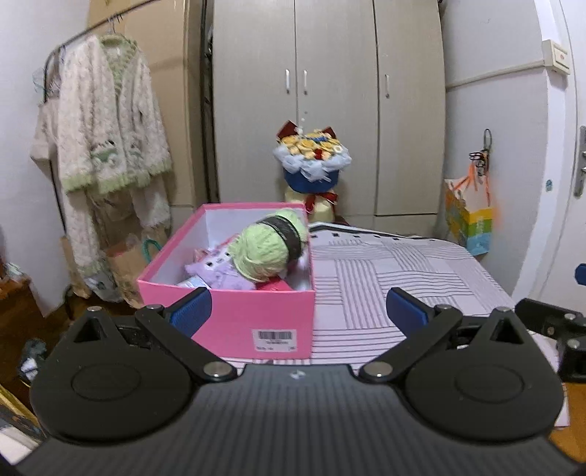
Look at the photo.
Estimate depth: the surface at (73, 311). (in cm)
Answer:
approximately 117.9 centimetres
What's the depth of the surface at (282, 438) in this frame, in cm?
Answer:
approximately 3.9 centimetres
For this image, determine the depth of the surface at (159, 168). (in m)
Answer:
approximately 1.088 metres
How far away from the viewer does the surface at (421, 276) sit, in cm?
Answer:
approximately 48.2 centimetres
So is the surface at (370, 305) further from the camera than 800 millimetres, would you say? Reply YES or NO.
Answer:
NO
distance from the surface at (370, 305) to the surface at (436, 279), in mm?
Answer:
approximately 162 millimetres
